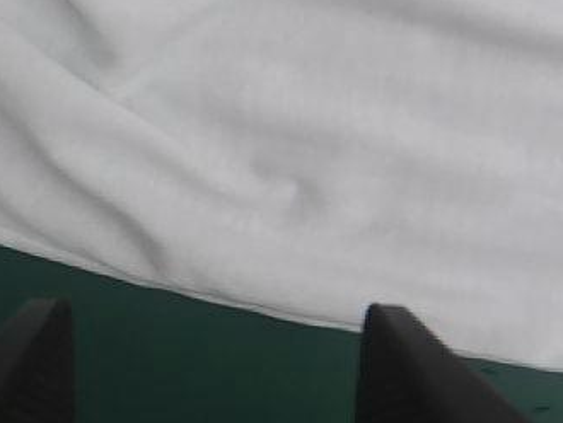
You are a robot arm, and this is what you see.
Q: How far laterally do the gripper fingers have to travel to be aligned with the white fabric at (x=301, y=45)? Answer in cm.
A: 2.6 centimeters to the right
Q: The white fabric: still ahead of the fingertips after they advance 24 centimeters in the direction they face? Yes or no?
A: No
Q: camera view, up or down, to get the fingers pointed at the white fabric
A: Up
